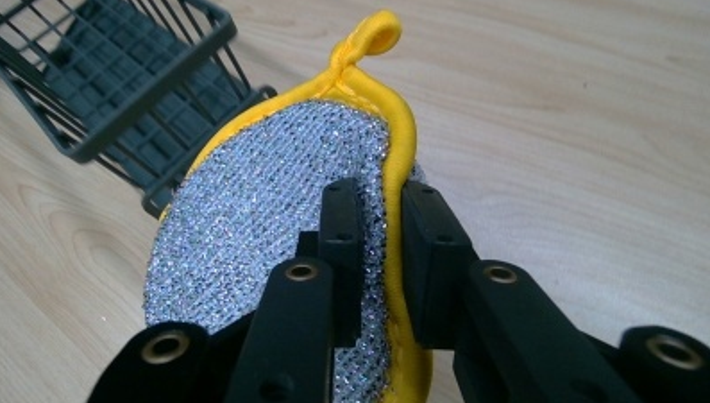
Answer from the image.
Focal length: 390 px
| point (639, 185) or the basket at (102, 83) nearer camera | Point (639, 185). |
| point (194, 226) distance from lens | 0.112 m. |
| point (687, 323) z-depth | 0.182 m. |
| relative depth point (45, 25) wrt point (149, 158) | 0.111 m. |
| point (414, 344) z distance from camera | 0.089 m. |
